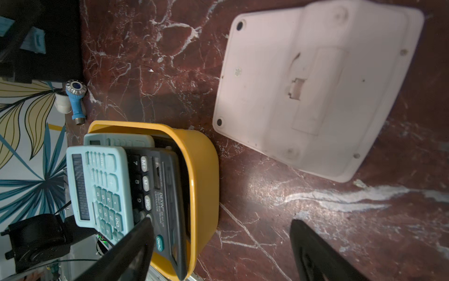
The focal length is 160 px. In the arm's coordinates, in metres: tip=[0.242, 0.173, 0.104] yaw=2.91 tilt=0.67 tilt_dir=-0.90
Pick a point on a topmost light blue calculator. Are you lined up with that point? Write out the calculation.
Topmost light blue calculator: pixel (97, 164)
Going straight down, the gripper lands at: (266, 182)
Offset right in the picture ≈ -0.196 m
Offset up in the picture ≈ 0.010 m
Picture right, in the arm's axes = (cos(yaw), sin(yaw)) = (cos(2.91), sin(2.91)) = (-0.973, 0.230)
Picture up, in the arm's axes = (-sin(yaw), cos(yaw)) = (-0.230, -0.973)
Move = offset right × picture right + offset up × picture up = -0.196 × (-0.973, 0.230) + 0.010 × (-0.230, -0.973) = (0.188, -0.055) m
New position = tip + move = (0.242, 0.173) + (0.188, -0.055) = (0.430, 0.118) m
Distance to move = √(0.188² + (-0.055)²) = 0.196 m
Lined up (within 0.02 m)? 0.196 ≥ 0.02, so no
